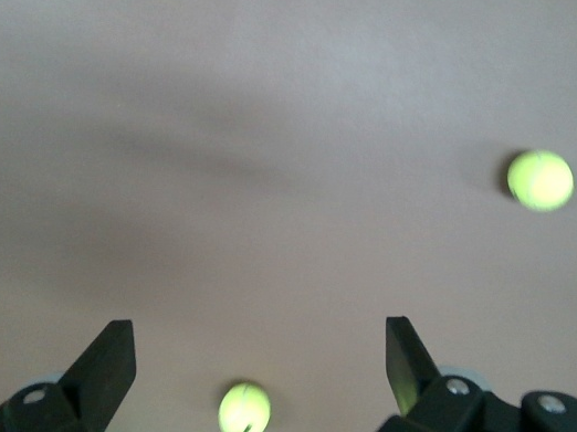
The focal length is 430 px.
Which one, up or down in the camera frame, makes the tool point straight at the tennis ball at (x=541, y=178)?
up
How far does the hand need to go straight ahead to be even with the tennis ball at (x=541, y=178) in centimetres? A rough figure will do.
31 centimeters
Could you tell me how far to the left or right the tennis ball at (x=541, y=178) is from the fingers in centimetres? A rough figure will do.
right 30 centimeters
